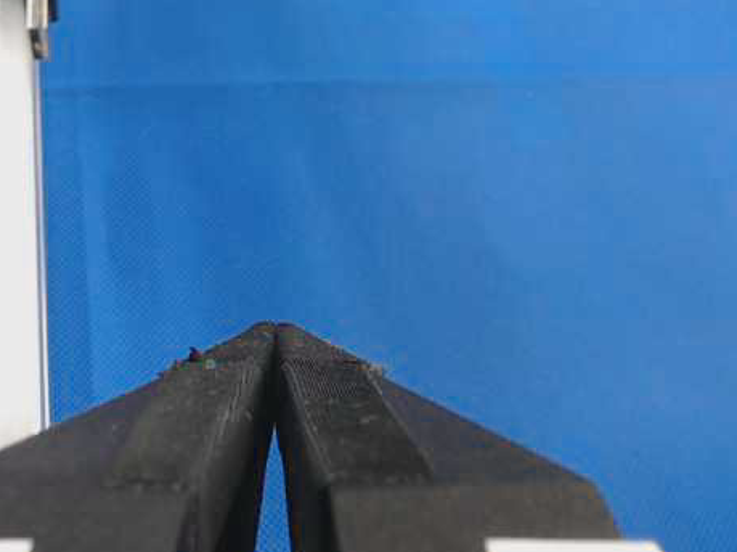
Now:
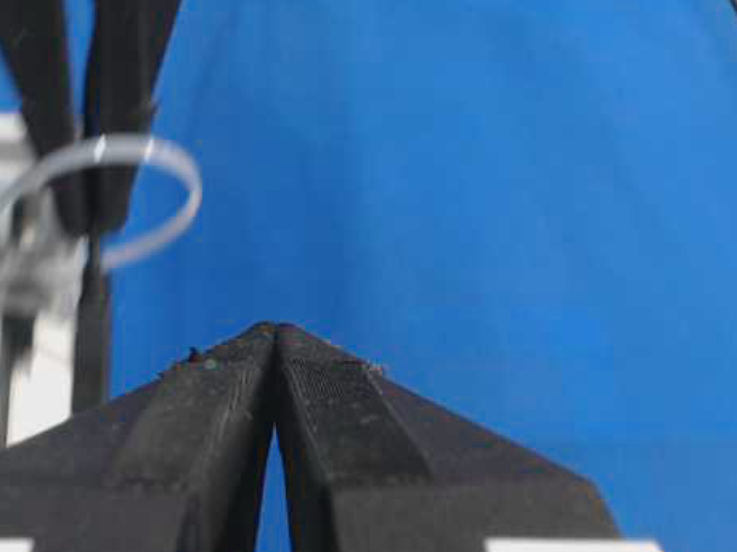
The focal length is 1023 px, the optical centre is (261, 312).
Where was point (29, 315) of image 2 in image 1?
out of view
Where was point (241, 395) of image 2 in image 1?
on the gripper
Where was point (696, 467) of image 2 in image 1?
[586, 104]
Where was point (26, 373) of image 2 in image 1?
out of view
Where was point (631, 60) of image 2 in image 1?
out of view
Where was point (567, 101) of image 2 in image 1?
out of view
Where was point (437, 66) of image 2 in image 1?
out of view
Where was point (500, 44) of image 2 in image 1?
out of view
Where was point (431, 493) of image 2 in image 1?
on the gripper
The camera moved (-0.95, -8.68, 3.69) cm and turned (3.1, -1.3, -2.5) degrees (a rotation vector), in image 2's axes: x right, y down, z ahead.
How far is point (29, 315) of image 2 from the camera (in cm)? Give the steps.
In image 1: out of view, so can't triangulate
Depth by eye ≈ 25.3 cm
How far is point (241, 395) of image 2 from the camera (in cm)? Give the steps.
In image 1: it moves with the camera, so can't triangulate
Depth by eye ≈ 11.3 cm
